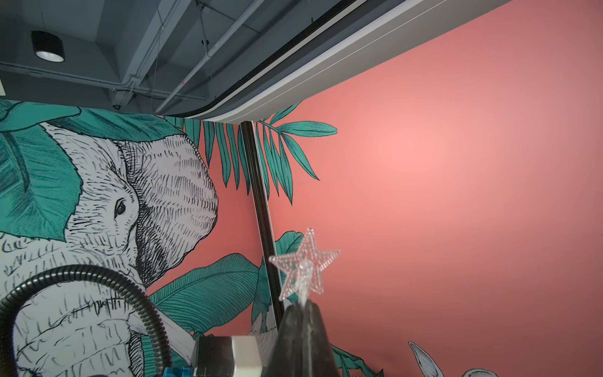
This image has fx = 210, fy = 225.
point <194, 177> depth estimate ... 61.9 centimetres
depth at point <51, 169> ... 41.0 centimetres
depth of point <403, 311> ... 53.7 centimetres
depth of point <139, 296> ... 15.5 centimetres
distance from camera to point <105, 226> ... 46.5 centimetres
